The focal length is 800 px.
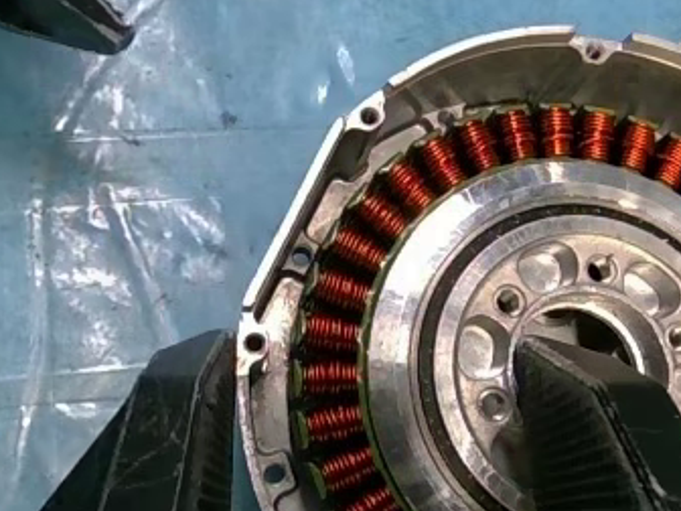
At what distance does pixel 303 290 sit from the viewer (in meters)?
0.10

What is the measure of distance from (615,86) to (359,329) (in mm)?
52

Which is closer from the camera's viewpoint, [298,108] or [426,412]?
[426,412]

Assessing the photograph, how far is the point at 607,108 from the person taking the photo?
4.84 inches

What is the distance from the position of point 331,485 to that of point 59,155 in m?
0.07

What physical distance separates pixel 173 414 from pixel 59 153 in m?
0.07

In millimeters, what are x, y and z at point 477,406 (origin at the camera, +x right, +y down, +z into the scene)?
(17, 19, 101)

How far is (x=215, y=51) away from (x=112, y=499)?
9.5 centimetres

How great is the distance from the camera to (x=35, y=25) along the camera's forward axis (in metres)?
0.11

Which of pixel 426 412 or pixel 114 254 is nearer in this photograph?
pixel 426 412

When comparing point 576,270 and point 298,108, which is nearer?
point 576,270

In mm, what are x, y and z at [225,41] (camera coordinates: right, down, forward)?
(-20, -38, 142)

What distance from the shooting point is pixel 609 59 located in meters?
0.12

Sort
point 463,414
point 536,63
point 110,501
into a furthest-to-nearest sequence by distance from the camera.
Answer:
point 536,63, point 463,414, point 110,501

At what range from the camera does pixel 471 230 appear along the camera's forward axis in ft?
0.34

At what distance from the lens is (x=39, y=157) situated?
127 millimetres

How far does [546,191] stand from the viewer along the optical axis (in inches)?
4.21

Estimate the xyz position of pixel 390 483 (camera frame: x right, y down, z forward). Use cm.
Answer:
(0.6, 2.8, 9.7)

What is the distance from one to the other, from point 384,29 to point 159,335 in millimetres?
72

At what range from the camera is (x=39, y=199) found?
12.4 cm

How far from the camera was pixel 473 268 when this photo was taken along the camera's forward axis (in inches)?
4.07

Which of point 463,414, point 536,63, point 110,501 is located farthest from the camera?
point 536,63
